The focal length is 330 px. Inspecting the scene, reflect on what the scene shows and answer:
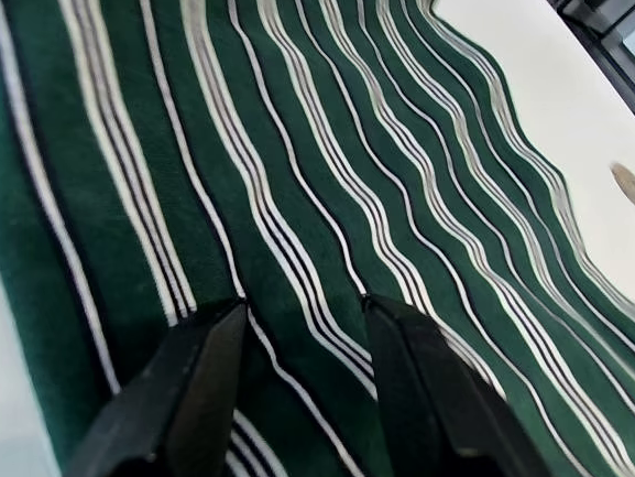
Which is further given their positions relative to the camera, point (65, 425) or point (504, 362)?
point (504, 362)

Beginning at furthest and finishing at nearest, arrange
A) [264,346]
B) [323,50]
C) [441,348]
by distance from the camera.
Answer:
[323,50], [264,346], [441,348]

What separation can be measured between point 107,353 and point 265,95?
118 millimetres

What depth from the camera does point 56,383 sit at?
7.8cm

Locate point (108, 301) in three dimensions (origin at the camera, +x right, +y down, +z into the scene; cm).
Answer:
(-5.6, 1.7, 8.8)

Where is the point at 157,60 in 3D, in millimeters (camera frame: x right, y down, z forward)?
(-60, -66, 131)

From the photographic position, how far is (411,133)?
0.186 metres

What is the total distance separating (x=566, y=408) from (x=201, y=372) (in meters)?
0.154

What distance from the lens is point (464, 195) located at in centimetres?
18.4

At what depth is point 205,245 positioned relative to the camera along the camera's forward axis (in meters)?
0.109

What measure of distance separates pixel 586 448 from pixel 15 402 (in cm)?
19.6

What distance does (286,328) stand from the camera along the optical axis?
0.347 ft

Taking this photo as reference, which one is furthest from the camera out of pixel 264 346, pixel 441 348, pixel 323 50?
pixel 323 50

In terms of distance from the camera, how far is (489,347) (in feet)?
0.454

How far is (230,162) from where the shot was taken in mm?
127

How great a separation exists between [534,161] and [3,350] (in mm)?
274

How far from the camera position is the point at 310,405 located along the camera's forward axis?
0.096 m

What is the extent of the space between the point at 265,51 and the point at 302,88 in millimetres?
24

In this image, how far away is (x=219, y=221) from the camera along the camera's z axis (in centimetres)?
11.4

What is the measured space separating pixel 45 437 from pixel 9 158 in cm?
7.4

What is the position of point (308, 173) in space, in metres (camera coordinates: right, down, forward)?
(-0.004, -0.027, 0.142)

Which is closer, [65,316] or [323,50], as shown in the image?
[65,316]
